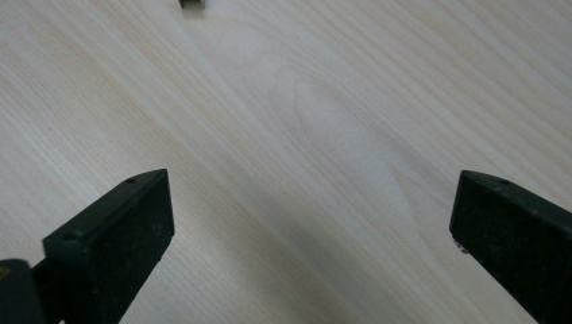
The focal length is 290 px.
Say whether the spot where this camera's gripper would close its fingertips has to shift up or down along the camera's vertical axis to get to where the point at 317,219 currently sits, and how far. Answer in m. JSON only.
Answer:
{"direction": "down", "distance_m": 0.023}

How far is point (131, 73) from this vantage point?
158mm

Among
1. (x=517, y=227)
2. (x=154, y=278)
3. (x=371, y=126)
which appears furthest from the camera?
(x=371, y=126)

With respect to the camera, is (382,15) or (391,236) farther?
(382,15)

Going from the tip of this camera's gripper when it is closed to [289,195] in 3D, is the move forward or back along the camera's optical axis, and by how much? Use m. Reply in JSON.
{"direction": "forward", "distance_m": 0.038}

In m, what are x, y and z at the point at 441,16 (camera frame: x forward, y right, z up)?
(0.177, 0.095, 0.088)

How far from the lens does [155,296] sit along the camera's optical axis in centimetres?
13.8

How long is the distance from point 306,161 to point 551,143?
14.0 cm

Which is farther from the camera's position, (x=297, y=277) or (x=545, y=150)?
(x=545, y=150)

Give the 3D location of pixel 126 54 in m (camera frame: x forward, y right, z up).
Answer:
(0.160, -0.088, 0.059)

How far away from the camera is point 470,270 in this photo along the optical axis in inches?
5.87

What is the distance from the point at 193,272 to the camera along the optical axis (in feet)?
0.462

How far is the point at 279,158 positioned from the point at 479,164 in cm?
11.0

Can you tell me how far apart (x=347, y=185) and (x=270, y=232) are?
47 mm

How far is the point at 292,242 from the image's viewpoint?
14.6 centimetres

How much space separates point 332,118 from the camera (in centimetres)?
16.0

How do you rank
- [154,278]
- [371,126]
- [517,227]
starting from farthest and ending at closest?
1. [371,126]
2. [154,278]
3. [517,227]

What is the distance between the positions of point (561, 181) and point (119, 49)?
255 millimetres

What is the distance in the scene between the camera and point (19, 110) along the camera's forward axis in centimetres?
15.1

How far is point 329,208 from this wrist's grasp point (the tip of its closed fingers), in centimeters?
4.4

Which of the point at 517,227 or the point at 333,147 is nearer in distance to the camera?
the point at 517,227

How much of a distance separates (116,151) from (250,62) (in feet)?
0.278

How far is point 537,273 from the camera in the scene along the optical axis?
62 millimetres

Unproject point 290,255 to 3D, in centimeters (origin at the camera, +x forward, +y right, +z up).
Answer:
(14.5, 0.3, -4.7)

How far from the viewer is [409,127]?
0.162 meters

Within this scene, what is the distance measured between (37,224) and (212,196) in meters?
0.084

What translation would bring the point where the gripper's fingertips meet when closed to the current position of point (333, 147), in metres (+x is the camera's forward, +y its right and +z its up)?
(0.045, 0.017, 0.014)
